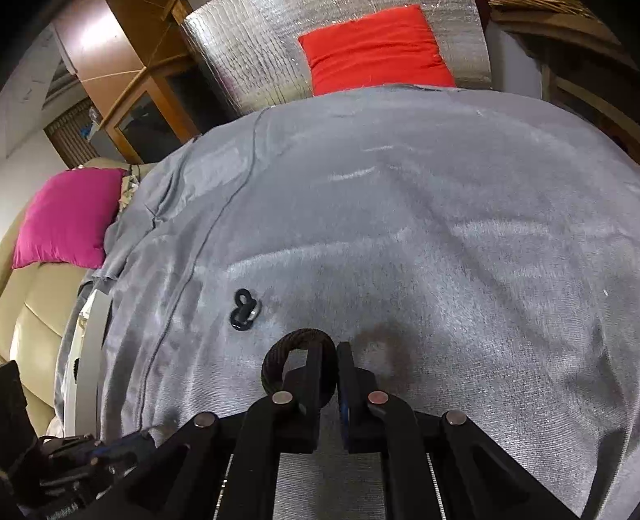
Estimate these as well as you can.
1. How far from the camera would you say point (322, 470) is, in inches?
roughly 4.3 inches
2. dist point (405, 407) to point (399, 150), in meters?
roughly 0.304 meters
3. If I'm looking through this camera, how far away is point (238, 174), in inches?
roughly 18.9 inches
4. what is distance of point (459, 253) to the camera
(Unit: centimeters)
roughly 16.4 centimeters
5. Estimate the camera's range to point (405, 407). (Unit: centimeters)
roughly 6.9 centimeters
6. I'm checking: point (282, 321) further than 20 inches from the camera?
no
